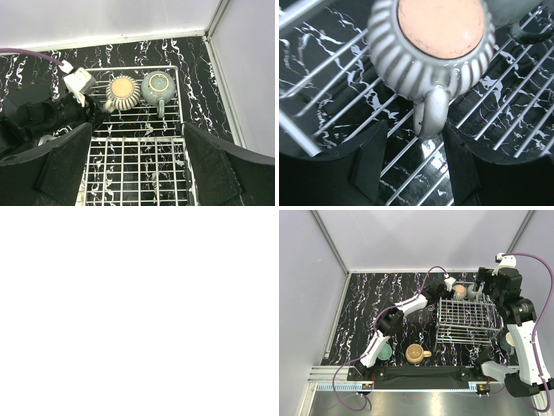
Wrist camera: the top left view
the grey-green cup at column 158, row 88 depth from viewpoint ... 45 cm
the grey-green cup at column 158, row 88 left or right of hand ... Right
required lateral move for the striped cup at column 122, row 92 ... Left
